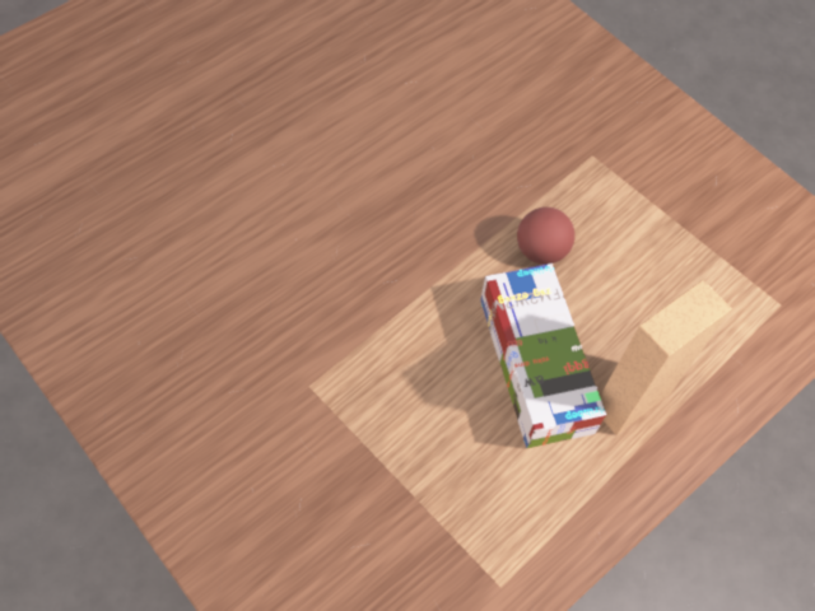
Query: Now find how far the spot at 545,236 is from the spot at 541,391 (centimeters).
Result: Around 18.8 cm
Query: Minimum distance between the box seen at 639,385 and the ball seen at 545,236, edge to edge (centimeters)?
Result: Around 15.3 cm
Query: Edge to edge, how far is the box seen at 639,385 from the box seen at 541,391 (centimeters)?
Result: Around 0.7 cm
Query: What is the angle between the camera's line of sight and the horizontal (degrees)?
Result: Around 62 degrees
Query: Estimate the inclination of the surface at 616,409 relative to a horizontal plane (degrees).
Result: Around 90 degrees
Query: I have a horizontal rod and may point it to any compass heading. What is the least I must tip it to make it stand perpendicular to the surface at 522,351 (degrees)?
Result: Around 90 degrees
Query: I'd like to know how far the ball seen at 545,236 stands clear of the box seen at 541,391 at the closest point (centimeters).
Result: Around 1.8 cm
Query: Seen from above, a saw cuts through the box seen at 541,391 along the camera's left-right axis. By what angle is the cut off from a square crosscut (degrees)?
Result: Around 16 degrees
